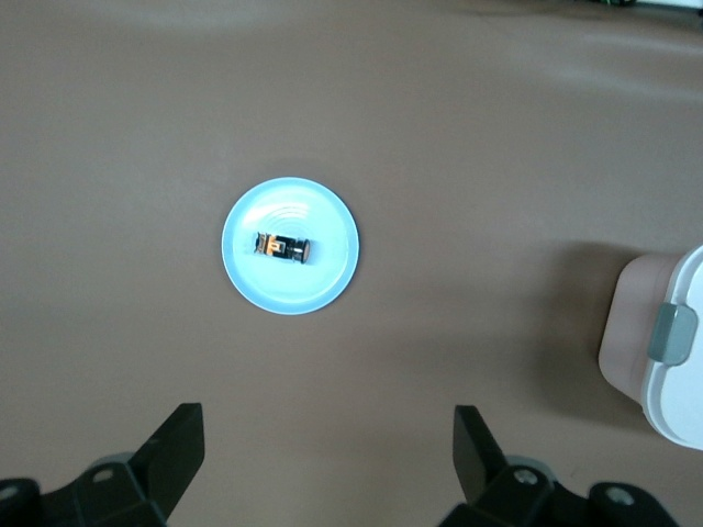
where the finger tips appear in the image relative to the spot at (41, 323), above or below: Below.
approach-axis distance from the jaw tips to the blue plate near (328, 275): 432 millimetres.
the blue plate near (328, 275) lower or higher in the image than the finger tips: Higher.
